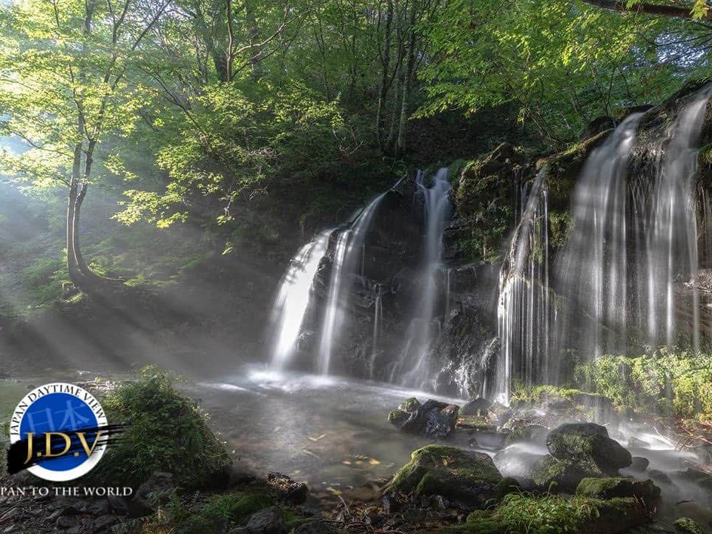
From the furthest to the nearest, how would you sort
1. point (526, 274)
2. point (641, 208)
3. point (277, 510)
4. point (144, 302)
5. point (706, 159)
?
point (144, 302) > point (526, 274) > point (641, 208) > point (706, 159) > point (277, 510)

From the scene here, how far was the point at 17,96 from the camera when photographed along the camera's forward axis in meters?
10.4

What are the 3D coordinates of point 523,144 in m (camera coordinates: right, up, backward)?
(7.48, 5.42, -17.36)

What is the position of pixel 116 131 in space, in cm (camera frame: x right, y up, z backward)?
(-933, 529, -1580)

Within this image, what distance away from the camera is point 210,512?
148 inches

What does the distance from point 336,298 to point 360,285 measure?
3.19ft

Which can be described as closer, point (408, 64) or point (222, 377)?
point (222, 377)

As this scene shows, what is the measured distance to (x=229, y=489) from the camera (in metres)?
4.93

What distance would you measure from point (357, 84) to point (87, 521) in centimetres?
2022

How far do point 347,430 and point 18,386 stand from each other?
8.28 m

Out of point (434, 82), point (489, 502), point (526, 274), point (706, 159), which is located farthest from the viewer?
point (434, 82)

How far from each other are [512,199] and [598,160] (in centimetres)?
280

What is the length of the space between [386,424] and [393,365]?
450cm

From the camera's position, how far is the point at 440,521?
4.18 m

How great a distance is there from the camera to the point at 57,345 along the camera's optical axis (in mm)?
13143

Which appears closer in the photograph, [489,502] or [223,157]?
[489,502]

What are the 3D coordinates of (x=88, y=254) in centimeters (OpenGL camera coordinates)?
(-1122, 55, -1709)

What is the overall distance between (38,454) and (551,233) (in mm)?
9952

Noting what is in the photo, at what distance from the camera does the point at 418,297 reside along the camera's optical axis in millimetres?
12866

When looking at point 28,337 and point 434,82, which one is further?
point 434,82

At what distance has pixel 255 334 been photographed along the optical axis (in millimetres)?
15222

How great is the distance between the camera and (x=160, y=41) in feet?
51.0

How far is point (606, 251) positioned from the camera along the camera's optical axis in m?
8.33
